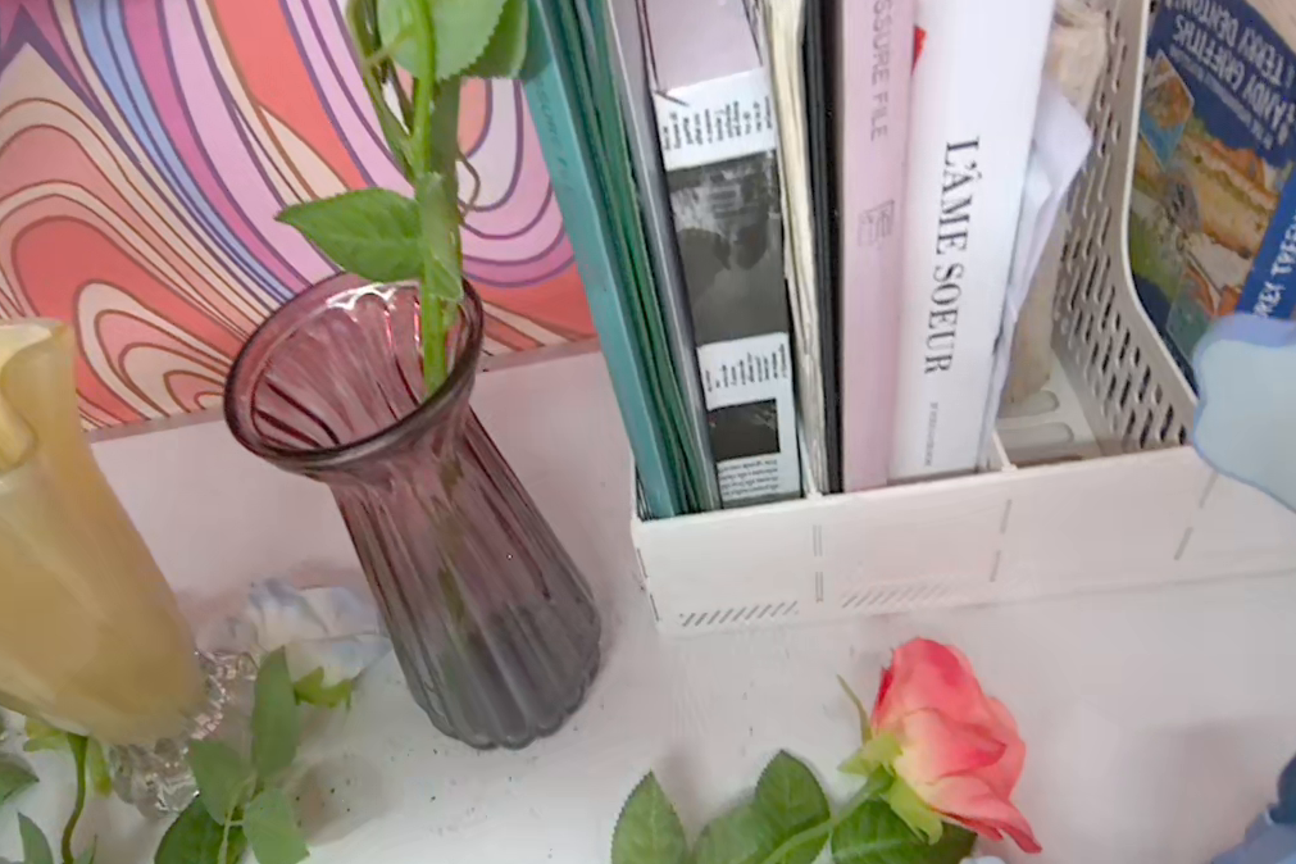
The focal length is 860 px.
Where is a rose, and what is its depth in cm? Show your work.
Pixel: (941, 739)
Edge pixels: (903, 820), (1005, 708)
Apparent size = √((1005 − 903)² + (820 − 708)²) = 151 px
Physical size ≈ 6.0 cm
Depth = focal length × physical size ÷ apparent size = 860 × 6.0 ÷ 151 = 34.2 cm
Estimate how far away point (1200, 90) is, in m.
0.381
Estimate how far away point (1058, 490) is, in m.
0.371
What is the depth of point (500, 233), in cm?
60.0
